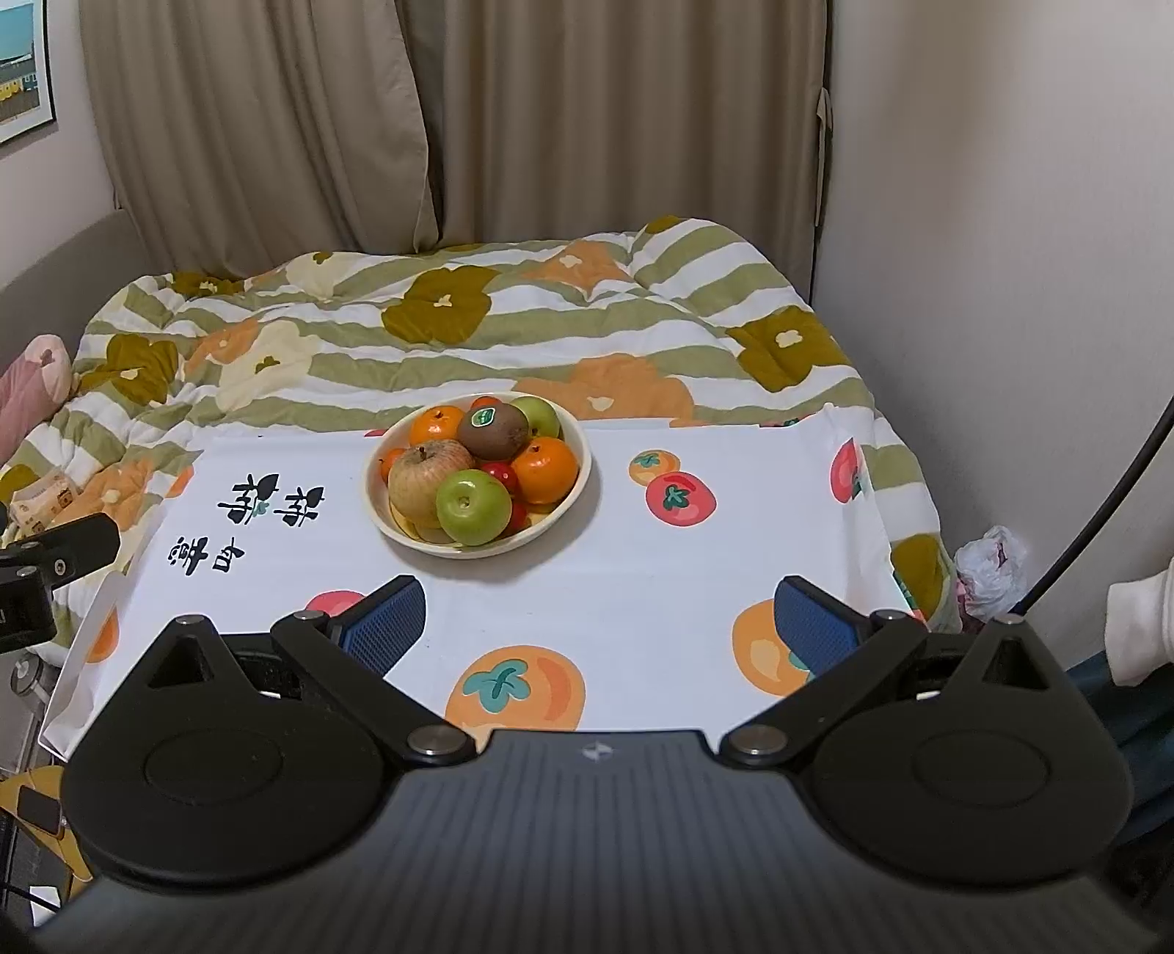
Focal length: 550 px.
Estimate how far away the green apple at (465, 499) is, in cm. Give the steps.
Real size ≈ 5.4 cm
Edges: (445, 479), (500, 534)
Apparent size = √((500 - 445)² + (534 - 479)²) = 78 px
Distance = focal length × real size / apparent size = 550 × 5.4 / 78 = 38.1 cm
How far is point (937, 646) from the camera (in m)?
0.077
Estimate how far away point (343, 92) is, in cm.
102.6
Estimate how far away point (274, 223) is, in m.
1.317
